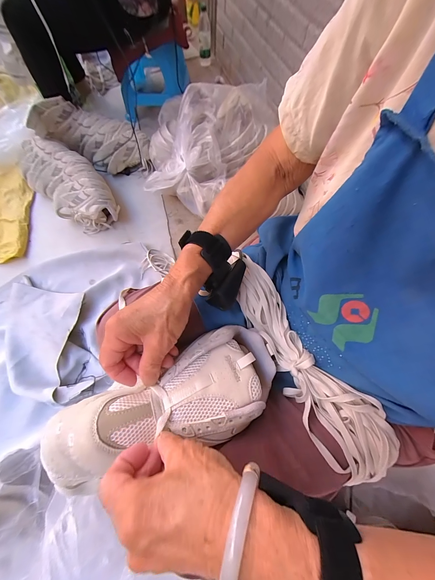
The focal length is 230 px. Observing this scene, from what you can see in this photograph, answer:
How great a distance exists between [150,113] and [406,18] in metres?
1.361

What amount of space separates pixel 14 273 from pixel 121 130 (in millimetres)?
684

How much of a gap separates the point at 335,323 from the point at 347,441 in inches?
5.41

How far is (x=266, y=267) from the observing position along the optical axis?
34.9 centimetres

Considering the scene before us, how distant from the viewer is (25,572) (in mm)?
372

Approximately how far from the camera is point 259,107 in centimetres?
77.3

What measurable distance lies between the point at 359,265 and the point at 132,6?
1.221 metres

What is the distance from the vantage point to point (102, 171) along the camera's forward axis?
1.027 meters

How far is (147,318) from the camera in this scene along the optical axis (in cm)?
22.1

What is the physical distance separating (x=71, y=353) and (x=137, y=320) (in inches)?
23.19

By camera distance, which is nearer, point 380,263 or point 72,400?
point 380,263

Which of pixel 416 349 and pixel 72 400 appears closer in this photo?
pixel 416 349

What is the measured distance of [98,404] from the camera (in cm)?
23.4

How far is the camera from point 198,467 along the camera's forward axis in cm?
15.9

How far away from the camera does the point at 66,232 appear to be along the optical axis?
888 mm

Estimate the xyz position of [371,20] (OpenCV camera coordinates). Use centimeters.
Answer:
(10.8, -18.8, 16.1)

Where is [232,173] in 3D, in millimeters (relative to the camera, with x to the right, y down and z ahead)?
(53, -411, 817)

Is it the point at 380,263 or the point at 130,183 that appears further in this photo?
the point at 130,183

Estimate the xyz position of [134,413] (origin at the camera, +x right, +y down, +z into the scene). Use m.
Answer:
(-0.082, 0.121, 0.228)

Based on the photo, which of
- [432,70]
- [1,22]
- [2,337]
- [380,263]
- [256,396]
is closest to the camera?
[432,70]

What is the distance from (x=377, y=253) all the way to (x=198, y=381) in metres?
0.210

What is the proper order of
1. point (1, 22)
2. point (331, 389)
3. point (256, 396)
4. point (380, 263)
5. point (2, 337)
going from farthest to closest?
point (1, 22), point (2, 337), point (331, 389), point (256, 396), point (380, 263)

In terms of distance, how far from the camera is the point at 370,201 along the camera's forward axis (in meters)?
0.190
